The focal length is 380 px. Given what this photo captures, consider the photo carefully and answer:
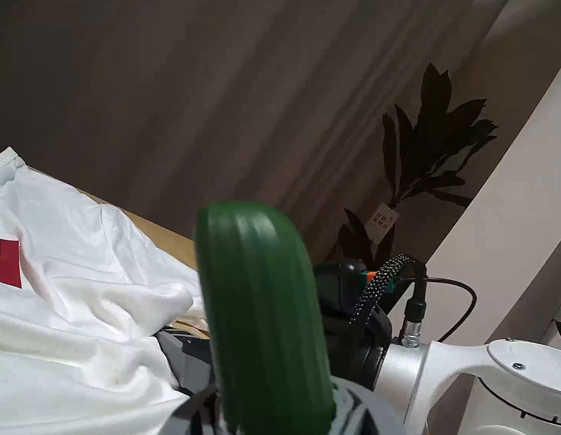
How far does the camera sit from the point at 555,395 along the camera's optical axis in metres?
0.156

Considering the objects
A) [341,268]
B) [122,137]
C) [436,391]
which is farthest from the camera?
[122,137]

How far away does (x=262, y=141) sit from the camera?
4.119 ft

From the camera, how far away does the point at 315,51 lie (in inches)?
48.06

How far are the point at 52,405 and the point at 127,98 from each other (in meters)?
1.006

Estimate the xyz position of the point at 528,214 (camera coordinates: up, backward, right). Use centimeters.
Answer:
(1.6, -72.9, 50.8)

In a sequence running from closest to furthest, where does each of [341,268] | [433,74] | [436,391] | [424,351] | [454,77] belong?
[436,391], [424,351], [341,268], [433,74], [454,77]

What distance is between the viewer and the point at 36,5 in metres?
0.826

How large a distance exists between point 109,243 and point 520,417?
1.195 feet

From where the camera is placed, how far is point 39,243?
11.26 inches

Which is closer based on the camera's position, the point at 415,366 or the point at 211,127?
the point at 415,366

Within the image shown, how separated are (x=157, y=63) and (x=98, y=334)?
3.124ft

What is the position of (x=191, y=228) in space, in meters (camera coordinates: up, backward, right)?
(-0.030, -1.253, -0.296)

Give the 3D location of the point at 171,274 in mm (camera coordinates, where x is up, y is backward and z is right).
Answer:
(-59, -396, -117)

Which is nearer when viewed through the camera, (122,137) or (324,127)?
(122,137)

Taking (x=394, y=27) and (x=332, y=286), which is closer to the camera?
(x=332, y=286)

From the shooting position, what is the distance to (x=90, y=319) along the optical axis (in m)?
0.238

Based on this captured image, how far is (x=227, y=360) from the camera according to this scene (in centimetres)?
8.5

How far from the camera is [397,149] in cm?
135.3

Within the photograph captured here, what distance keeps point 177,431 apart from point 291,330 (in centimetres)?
3.8

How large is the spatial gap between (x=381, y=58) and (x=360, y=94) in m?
0.145

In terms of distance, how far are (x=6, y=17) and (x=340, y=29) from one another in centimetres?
94.3

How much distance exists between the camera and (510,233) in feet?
2.424
